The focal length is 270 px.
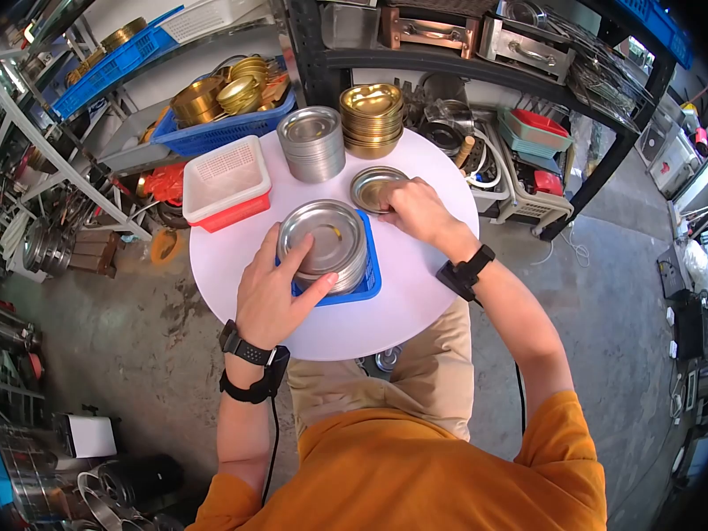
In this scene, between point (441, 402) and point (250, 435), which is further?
point (441, 402)

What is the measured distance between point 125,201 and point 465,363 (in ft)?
6.097

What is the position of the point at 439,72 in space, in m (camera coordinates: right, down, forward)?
(0.345, -0.748, 0.823)

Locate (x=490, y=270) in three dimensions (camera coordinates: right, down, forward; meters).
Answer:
(0.181, 0.007, 0.327)

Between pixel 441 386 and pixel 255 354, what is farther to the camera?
pixel 441 386

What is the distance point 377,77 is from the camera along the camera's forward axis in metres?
1.112

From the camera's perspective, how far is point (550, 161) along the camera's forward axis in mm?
886

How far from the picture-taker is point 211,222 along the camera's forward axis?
454 mm

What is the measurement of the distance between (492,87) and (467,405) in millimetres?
1248

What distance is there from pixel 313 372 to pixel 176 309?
1.044m

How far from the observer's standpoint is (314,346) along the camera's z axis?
0.407 meters

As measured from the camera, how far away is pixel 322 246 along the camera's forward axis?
14.34 inches

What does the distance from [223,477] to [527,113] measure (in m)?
1.415

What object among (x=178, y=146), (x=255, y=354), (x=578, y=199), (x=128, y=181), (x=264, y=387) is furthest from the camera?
(x=128, y=181)

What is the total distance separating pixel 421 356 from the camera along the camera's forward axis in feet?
1.889

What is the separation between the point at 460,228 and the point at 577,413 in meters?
0.289

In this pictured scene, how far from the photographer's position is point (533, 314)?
289mm

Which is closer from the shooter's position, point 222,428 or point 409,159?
point 222,428

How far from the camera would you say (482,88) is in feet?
3.012

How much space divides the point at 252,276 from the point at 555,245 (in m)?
1.506

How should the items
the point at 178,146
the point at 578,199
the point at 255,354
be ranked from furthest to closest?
the point at 578,199
the point at 178,146
the point at 255,354

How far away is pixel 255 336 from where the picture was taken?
28.1 cm

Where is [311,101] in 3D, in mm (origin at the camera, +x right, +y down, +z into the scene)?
(-129, -522, 740)
